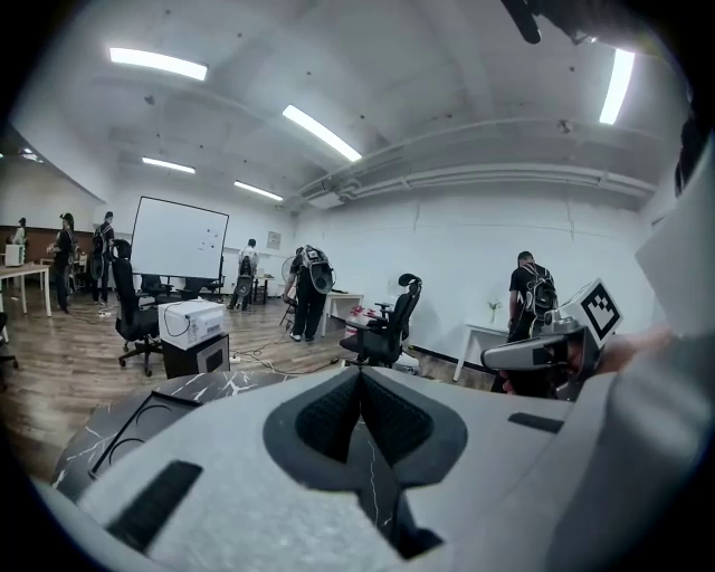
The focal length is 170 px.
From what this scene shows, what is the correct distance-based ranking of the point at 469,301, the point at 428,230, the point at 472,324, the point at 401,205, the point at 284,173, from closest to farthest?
1. the point at 472,324
2. the point at 469,301
3. the point at 428,230
4. the point at 401,205
5. the point at 284,173

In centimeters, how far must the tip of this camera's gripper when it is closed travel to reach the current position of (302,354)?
228.5

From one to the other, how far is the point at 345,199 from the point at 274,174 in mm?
2021

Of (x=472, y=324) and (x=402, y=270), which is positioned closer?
(x=472, y=324)

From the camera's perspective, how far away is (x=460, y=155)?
225.0cm

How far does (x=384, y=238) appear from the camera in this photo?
132.05 inches

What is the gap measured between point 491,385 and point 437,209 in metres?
2.863

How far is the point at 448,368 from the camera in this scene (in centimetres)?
214.8

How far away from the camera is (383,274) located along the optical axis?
130.23 inches

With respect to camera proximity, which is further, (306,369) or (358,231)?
(358,231)

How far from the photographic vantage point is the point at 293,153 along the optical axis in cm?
289.3

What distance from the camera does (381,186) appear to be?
2827mm

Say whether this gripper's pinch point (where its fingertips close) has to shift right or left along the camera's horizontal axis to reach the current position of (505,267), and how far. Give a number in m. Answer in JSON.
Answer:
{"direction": "right", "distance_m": 2.137}

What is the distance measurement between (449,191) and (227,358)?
3853 millimetres

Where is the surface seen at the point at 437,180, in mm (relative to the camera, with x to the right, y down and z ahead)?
(1246, -1629, 2229)

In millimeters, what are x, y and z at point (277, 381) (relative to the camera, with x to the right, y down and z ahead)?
(-272, 331, 502)

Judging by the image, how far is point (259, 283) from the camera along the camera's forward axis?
190.58 inches

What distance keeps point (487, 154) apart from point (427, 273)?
234.8 cm

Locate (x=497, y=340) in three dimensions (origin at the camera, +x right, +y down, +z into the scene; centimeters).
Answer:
(202.2, 79.4, 195.0)

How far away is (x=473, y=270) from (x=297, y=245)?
517.1 cm

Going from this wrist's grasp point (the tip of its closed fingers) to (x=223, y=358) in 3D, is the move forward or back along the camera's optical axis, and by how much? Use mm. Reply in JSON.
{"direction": "forward", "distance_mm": 1038}

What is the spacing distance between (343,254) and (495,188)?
337.6 cm

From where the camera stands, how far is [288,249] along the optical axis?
569.8 cm

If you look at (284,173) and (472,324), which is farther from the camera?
(284,173)

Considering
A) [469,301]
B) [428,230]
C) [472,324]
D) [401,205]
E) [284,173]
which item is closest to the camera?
[472,324]

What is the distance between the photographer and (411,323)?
9.364 ft

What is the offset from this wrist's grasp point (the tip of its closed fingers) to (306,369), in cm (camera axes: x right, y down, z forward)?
(-58.5, 91.4, 166.7)
